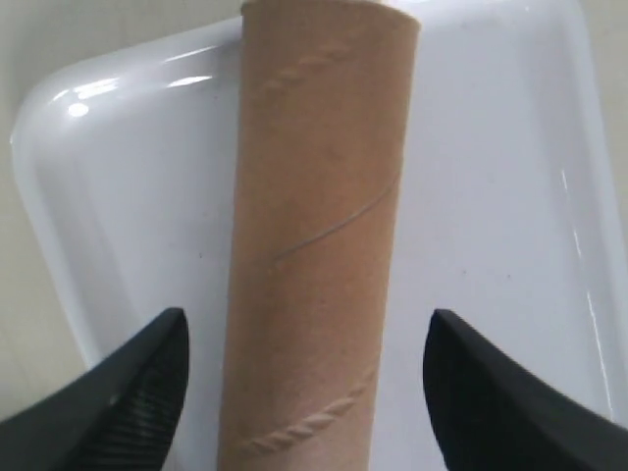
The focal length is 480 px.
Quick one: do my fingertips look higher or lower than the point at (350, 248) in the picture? The fingertips are lower in the picture.
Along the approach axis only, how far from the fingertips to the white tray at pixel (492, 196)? That'd be 64 mm.
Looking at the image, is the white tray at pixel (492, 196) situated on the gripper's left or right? Right.
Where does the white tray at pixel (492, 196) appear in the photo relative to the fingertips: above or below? In the photo, the white tray at pixel (492, 196) is above the fingertips.
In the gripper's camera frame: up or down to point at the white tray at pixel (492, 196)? Up, as the camera sees it.
